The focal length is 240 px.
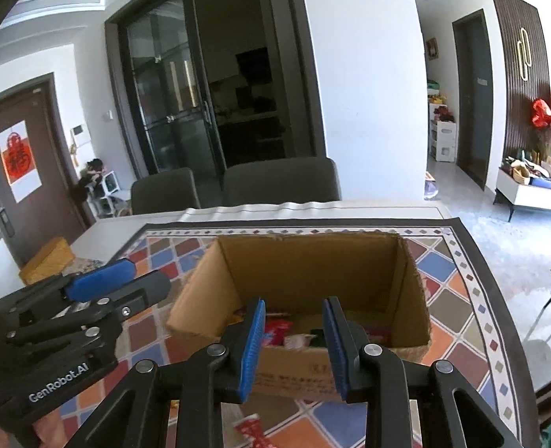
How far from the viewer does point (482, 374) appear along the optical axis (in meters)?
0.185

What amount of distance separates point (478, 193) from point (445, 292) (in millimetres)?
2540

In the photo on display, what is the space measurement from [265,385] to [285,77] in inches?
62.29

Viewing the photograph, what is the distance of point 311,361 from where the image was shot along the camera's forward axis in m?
0.163

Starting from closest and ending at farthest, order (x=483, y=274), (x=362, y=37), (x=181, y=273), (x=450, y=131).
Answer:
(x=483, y=274), (x=181, y=273), (x=362, y=37), (x=450, y=131)

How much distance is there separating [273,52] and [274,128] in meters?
1.915

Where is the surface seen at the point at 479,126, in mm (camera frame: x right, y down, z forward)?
(2444, -1257, 2016)

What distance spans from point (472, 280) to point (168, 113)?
1.973 metres

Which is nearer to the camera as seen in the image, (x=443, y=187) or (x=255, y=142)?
(x=443, y=187)

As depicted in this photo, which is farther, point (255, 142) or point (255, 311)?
point (255, 142)

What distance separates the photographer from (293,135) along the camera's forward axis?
5.095 feet

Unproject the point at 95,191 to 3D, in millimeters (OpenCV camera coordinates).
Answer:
(-1679, -323, 1790)

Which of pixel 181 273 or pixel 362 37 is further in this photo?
pixel 362 37

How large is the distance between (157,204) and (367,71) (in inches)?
47.89

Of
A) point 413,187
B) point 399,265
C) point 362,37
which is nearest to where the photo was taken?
point 399,265

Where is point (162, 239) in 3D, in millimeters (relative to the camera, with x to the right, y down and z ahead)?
(-340, 44, 673)

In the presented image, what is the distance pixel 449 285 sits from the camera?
1.099 feet

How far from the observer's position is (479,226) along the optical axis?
4.909 feet

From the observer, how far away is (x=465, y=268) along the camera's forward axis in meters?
0.354

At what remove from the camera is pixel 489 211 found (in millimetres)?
1635

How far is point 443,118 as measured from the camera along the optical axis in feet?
8.504

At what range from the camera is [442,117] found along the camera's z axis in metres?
2.592

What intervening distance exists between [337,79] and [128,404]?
138.7 centimetres
